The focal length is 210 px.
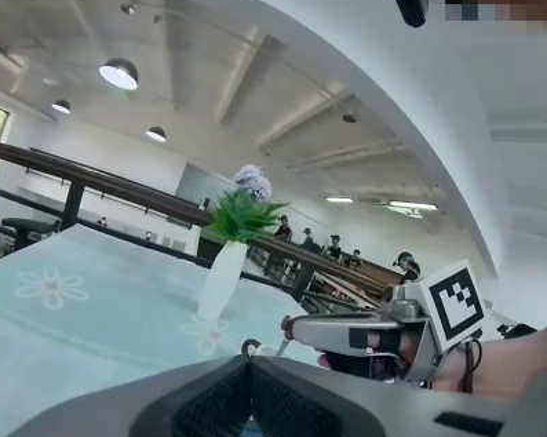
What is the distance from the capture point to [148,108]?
464.4cm

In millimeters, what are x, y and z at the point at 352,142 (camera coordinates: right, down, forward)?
(1682, -1646, 4378)

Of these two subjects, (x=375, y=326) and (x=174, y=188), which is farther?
(x=174, y=188)

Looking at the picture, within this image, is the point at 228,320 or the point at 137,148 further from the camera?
the point at 137,148

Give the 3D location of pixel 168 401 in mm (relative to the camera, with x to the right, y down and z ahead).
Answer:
(-34, 59, 47)

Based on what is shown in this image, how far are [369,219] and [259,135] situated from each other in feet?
12.597

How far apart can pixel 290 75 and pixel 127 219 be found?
450.6 centimetres

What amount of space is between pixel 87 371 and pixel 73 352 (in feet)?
0.144

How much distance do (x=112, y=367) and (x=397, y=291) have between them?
1.309ft

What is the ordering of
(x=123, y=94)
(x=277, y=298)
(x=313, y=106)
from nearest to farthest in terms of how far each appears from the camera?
(x=277, y=298) < (x=313, y=106) < (x=123, y=94)

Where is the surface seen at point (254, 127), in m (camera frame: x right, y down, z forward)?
(-0.475, -2.426, 5.421)

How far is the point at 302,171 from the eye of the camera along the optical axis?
585.1cm

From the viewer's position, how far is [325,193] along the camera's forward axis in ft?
19.419

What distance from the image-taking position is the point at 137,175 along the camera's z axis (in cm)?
501.9

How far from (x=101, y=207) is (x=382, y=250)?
7020 millimetres

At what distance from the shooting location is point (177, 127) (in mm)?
5147

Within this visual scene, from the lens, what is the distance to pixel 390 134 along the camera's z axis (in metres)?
3.524

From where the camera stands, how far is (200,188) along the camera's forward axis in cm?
605.2

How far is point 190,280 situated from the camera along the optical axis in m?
0.658

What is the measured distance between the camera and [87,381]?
0.507 ft

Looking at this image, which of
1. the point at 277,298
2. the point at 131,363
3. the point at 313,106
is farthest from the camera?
the point at 313,106

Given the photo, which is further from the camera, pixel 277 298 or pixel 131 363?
pixel 277 298

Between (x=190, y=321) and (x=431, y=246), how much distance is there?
565.6cm
